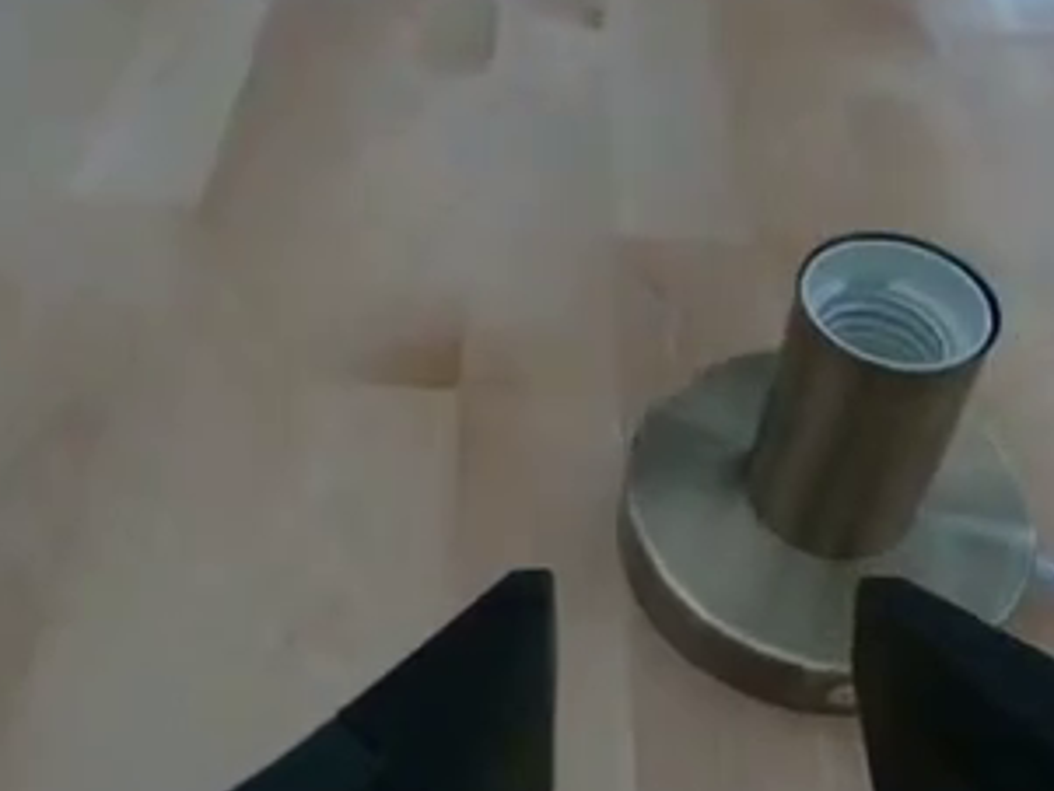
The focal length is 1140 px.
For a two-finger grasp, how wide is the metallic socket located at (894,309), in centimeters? Something like 3.8cm.
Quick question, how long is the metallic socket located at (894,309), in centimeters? I make the metallic socket located at (894,309) about 7.1cm.
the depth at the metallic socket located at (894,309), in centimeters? I'd estimate 22.5cm.
